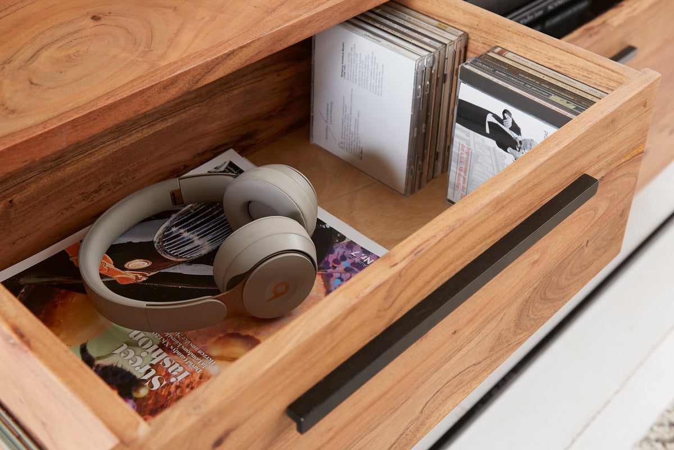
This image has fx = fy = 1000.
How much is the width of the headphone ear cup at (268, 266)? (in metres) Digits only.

0.068

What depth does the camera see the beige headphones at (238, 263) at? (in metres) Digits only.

0.682

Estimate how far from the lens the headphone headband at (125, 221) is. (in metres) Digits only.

0.780

